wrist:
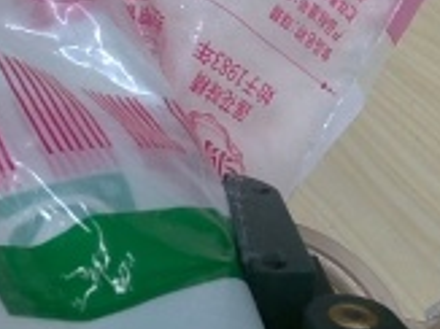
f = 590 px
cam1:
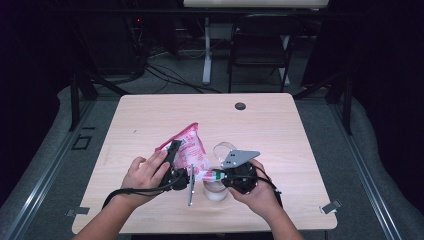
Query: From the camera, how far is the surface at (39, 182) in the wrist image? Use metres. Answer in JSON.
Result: {"value_m": 0.075}
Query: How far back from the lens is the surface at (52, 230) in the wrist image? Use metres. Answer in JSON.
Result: {"value_m": 0.072}
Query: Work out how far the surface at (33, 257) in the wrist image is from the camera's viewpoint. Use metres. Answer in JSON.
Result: {"value_m": 0.071}
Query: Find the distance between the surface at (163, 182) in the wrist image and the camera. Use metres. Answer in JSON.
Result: {"value_m": 0.085}
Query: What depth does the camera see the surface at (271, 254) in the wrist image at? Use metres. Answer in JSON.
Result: {"value_m": 0.088}
